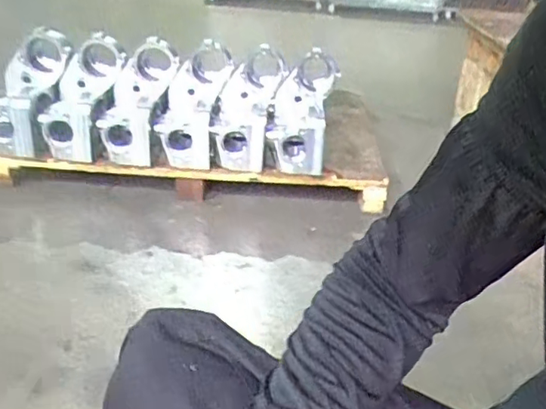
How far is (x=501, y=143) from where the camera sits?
311 mm

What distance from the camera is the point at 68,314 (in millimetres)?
1232

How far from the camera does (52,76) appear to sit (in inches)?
72.75

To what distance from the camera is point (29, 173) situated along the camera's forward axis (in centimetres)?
172.6

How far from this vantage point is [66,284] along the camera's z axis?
134.2 centimetres

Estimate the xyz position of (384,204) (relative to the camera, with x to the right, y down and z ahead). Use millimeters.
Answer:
(327, 1, 1671)

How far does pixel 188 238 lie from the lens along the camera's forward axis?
1.563m

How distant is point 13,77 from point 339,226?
1177 mm

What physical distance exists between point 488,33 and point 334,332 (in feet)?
5.907

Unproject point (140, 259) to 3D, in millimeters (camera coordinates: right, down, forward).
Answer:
(-329, 139, 1455)

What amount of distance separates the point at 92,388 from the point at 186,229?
632mm

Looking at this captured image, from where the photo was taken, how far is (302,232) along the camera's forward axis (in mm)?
1572

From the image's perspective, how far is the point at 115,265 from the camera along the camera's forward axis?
143.1cm

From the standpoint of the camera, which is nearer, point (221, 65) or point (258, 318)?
point (258, 318)

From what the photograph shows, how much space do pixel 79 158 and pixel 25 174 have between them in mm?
162

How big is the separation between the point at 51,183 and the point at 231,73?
0.617 metres

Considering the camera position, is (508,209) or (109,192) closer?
(508,209)

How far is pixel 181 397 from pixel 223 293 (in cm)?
95.7

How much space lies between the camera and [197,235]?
1.596 metres

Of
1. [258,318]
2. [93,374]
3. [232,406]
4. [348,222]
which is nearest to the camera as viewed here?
[232,406]

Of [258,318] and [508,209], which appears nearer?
[508,209]

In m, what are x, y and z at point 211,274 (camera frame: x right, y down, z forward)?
(-0.151, 0.173, 1.432)

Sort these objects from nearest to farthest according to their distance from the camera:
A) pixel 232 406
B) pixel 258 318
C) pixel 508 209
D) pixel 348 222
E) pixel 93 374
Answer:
pixel 508 209
pixel 232 406
pixel 93 374
pixel 258 318
pixel 348 222
